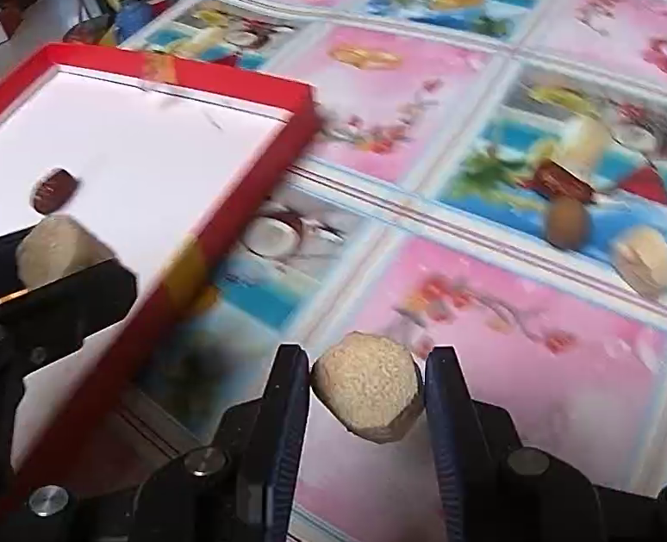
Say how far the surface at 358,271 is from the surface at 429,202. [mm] A straight line from the surface at 358,271 to the surface at 429,202 would be 48 millimetres long.
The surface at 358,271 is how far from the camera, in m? Measured from the camera, the surface at 358,271 is 0.225 metres away.
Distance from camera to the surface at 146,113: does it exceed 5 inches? yes
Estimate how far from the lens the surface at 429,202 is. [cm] The surface at 429,202 has a depth from the camera of 24.0 centimetres.
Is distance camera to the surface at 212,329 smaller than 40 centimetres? yes
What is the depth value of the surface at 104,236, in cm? In this image, the depth of the surface at 104,236 is roughly 25.4 centimetres.
